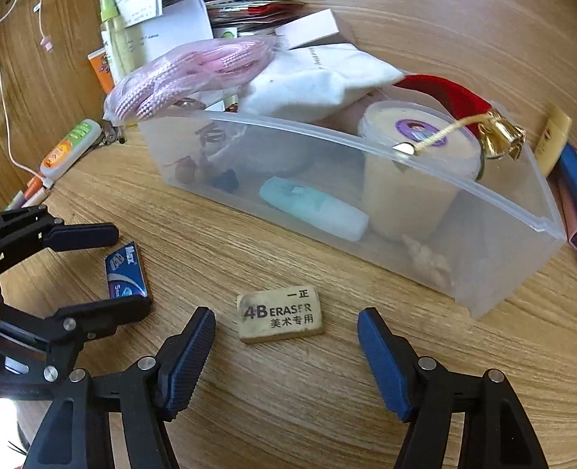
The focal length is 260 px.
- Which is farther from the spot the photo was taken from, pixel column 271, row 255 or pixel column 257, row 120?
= pixel column 271, row 255
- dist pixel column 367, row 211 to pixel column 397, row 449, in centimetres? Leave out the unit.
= 11.3
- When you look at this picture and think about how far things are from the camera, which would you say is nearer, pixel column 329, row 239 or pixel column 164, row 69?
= pixel column 164, row 69
